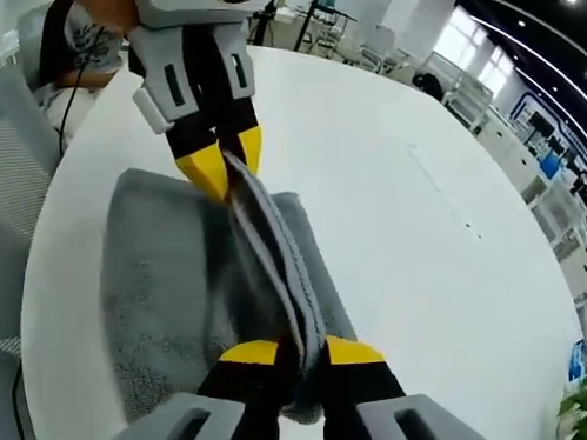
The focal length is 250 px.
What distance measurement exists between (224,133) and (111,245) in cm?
13.0

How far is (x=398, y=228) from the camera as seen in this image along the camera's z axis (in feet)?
0.96

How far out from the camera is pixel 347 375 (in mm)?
71

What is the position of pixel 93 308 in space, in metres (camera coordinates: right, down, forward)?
(-0.158, 0.068, 0.140)

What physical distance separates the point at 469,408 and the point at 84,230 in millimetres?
444

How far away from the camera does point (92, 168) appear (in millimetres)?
215

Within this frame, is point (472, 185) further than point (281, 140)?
Yes

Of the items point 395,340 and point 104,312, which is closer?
point 104,312

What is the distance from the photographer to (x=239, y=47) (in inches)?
5.45

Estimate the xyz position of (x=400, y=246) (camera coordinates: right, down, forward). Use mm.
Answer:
(126, 30, 274)

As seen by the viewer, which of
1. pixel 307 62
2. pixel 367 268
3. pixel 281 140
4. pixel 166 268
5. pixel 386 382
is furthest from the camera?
pixel 307 62

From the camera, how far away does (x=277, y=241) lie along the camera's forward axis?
0.399 ft

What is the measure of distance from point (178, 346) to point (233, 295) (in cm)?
5.1

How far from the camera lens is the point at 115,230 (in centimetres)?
17.2

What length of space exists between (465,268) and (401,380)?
0.20 m

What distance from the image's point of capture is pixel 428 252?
28.3cm

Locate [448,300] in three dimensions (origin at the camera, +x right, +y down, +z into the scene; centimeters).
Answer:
(18.6, 9.5, 24.5)

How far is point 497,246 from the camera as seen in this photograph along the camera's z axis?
356 mm

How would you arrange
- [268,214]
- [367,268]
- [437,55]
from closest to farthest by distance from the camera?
[268,214] < [367,268] < [437,55]

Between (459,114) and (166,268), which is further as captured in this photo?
(459,114)

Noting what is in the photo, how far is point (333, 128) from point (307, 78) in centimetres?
23.2

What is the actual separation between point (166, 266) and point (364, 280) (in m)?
0.18

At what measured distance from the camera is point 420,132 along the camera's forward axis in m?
0.54
